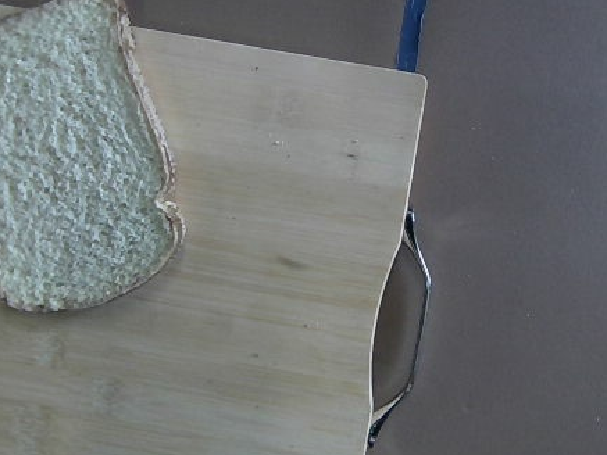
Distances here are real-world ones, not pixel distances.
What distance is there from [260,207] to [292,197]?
1.6 cm

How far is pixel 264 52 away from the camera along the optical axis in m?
0.31

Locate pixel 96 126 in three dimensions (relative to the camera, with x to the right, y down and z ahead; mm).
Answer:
(-99, -48, 313)

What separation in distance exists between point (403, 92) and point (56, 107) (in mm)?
166

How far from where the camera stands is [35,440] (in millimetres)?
322

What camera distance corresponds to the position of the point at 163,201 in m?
0.31

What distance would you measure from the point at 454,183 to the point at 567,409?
0.411 feet

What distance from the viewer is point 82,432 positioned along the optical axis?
32.0 cm

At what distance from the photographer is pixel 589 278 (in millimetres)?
310

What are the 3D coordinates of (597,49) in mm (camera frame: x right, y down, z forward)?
(145, -88, 304)

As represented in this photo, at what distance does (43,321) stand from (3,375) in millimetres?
32

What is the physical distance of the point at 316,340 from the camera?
309mm

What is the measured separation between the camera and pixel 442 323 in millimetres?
317

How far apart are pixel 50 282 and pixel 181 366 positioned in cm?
7.4

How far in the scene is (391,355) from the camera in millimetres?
317

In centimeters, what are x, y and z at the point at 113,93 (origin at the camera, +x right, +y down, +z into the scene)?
(-9.1, -6.5, 31.3)

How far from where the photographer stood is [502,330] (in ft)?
1.03

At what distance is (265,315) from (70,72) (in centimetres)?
14.9
